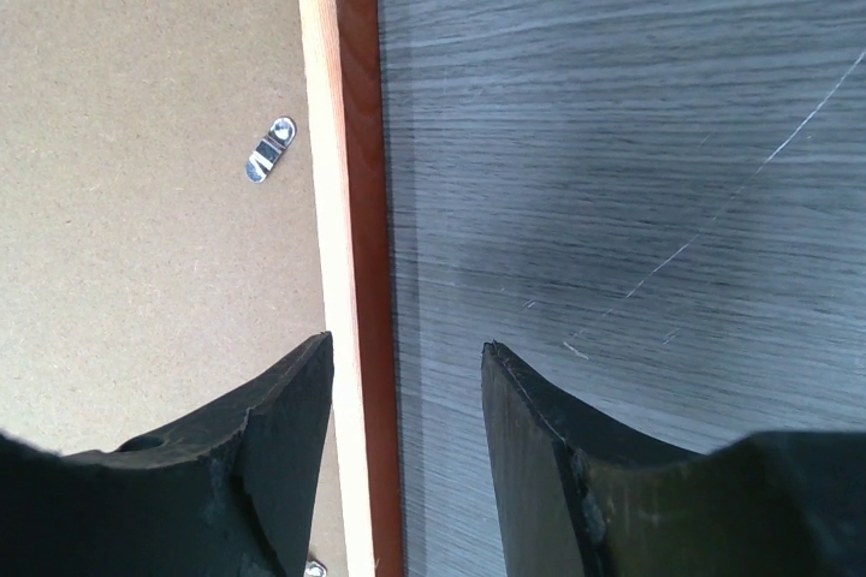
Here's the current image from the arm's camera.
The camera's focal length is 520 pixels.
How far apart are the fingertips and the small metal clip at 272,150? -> 92 mm
